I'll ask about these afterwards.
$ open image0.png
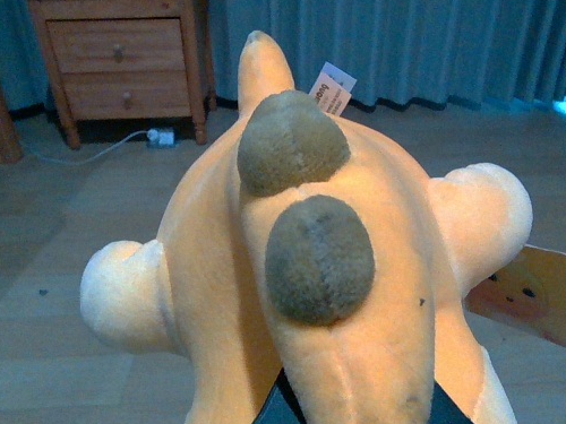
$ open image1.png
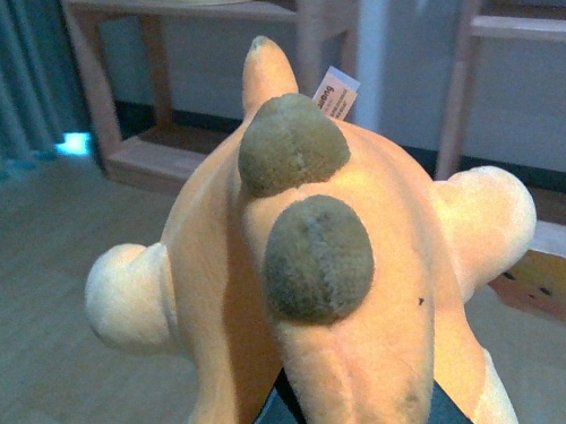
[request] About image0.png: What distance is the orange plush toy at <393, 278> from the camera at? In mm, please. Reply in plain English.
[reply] Looks like 73 mm.
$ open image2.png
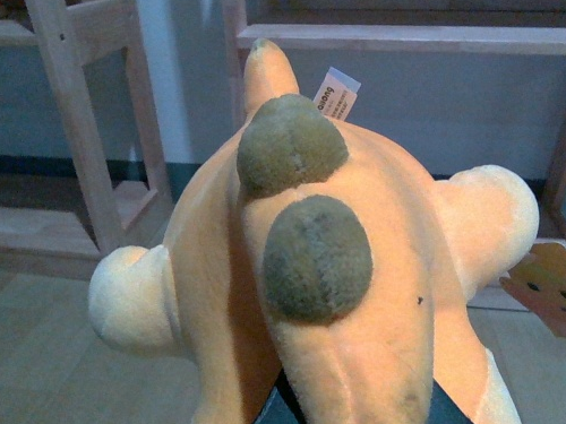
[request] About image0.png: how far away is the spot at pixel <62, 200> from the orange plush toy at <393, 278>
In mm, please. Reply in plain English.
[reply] Around 1310 mm, point to point.
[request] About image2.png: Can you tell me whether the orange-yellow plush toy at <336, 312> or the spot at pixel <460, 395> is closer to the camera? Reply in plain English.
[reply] The orange-yellow plush toy at <336, 312> is closer to the camera.
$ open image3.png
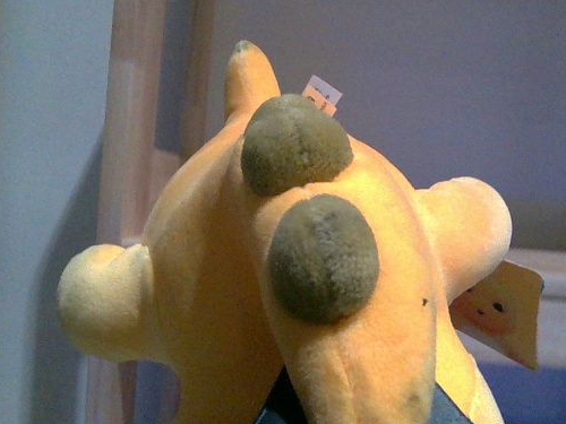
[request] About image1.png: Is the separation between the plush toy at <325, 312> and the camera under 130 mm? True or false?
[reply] true
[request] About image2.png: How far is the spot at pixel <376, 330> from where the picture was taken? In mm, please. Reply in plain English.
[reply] 68 mm, roughly.
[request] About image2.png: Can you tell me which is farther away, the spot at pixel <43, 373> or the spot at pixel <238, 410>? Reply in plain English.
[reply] The spot at pixel <43, 373> is further.
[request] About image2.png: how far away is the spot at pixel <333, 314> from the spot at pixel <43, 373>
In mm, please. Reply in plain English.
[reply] That's roughly 844 mm.
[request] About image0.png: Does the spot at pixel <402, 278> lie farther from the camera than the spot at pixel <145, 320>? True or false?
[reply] false
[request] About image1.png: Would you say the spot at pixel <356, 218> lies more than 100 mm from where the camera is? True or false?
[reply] false
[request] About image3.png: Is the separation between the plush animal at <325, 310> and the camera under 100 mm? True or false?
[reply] true
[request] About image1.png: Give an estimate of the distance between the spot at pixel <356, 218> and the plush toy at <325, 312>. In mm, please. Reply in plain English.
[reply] They're about 17 mm apart.
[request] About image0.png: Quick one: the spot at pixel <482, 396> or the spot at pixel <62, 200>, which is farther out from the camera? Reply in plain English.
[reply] the spot at pixel <62, 200>
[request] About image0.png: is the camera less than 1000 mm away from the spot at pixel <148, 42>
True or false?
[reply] false
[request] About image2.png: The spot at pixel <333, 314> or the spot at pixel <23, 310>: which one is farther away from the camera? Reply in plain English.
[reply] The spot at pixel <23, 310> sits farther back.
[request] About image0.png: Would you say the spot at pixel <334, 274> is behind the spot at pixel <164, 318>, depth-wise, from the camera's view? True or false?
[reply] false
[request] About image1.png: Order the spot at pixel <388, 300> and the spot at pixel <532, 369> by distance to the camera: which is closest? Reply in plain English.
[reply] The spot at pixel <388, 300> sits closer.
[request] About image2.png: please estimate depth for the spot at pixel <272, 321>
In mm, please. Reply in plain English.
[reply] The spot at pixel <272, 321> sits about 74 mm away.
